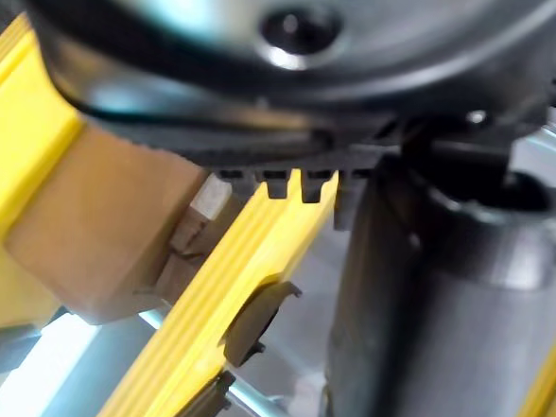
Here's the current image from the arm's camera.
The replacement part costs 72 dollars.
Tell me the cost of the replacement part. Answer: 72 dollars
please estimate depth for pixel (103,89)
[centimetres] Format: JSON Answer: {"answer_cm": 5.1}
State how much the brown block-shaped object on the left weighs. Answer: Can't tell from the photo.
Please tell me the depth of the point at (94,217) as seen from the camera. [centimetres] Format: JSON Answer: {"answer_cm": 59.4}
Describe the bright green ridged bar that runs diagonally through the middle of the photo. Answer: The ridged diagonal bar is yellow, not green.
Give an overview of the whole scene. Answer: A blurry, tilted close-up shows dark, shiny gripper or camera hardware across the top and right. Behind it are yellow bars or panels, a brown box-like object on the left and shiny metallic rods near the bottom. The background on the right is greyish and out of focus.
